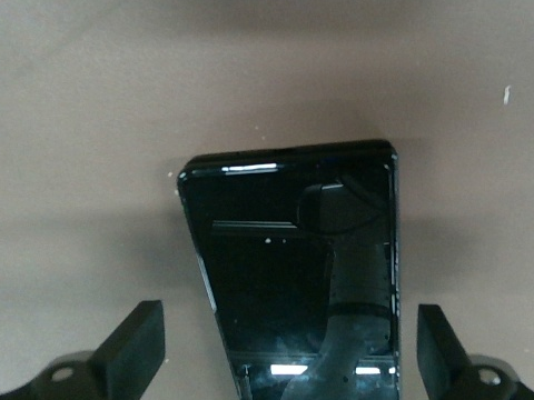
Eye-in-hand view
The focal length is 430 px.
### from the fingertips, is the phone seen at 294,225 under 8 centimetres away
Yep.

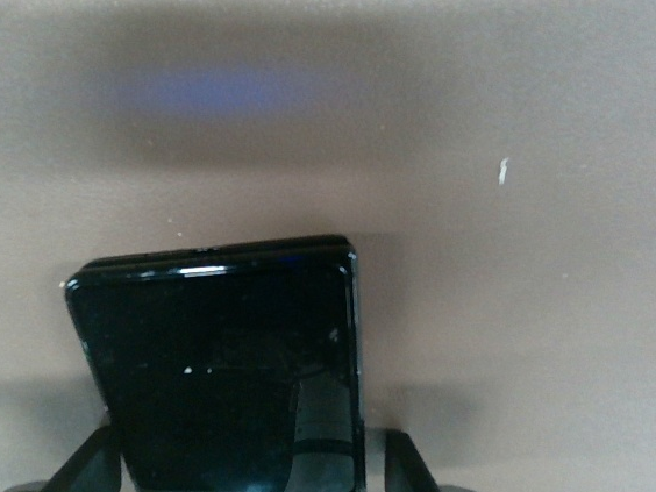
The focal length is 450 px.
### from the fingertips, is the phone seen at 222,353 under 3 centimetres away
Nope.

